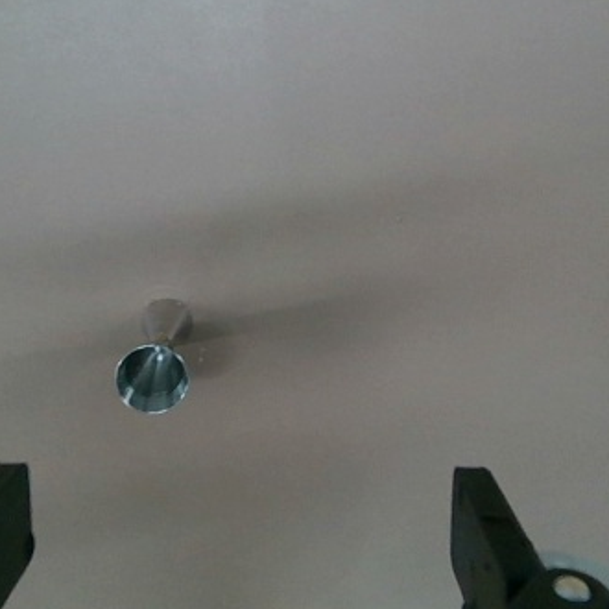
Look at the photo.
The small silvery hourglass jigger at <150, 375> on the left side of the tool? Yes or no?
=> yes
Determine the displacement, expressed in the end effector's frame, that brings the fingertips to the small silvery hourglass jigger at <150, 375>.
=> left: 8.9 cm, then down: 8.5 cm, then forward: 33.1 cm
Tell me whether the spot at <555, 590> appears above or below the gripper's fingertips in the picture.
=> below
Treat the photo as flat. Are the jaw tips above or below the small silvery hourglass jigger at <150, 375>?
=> below
